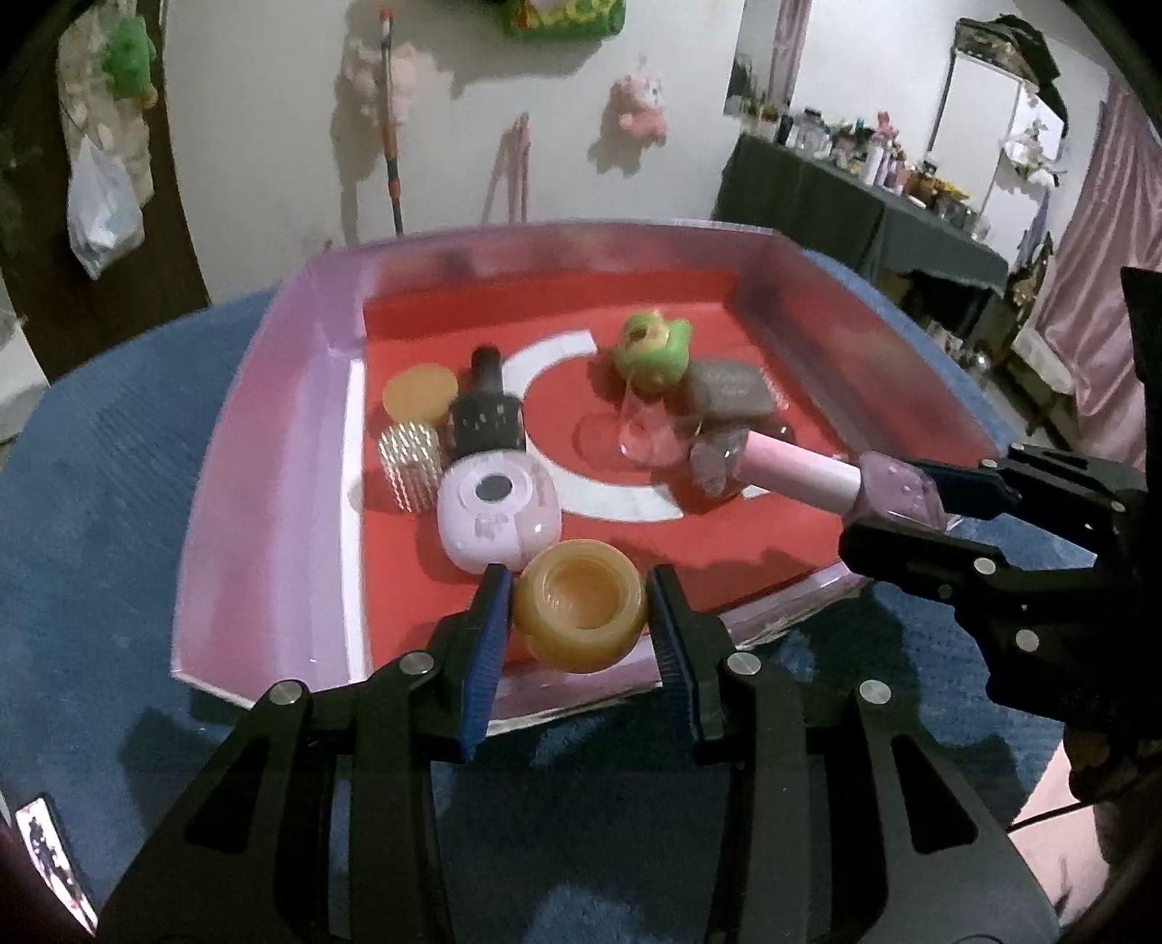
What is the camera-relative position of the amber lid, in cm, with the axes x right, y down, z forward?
(-7.5, -3.4, 20.4)
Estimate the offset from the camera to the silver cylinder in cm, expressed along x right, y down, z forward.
(-6.4, 0.2, 16.5)
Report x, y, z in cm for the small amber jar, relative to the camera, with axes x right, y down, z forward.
(0.1, 3.7, 10.5)
